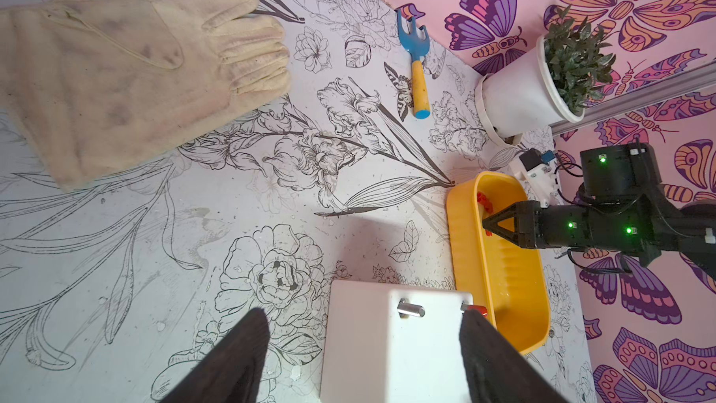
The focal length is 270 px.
* **L/R offset from the jaws to the yellow handle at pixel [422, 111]:** 9.3 centimeters right
* **approach-axis distance from the gripper tips to the yellow handle:** 36.9 centimeters
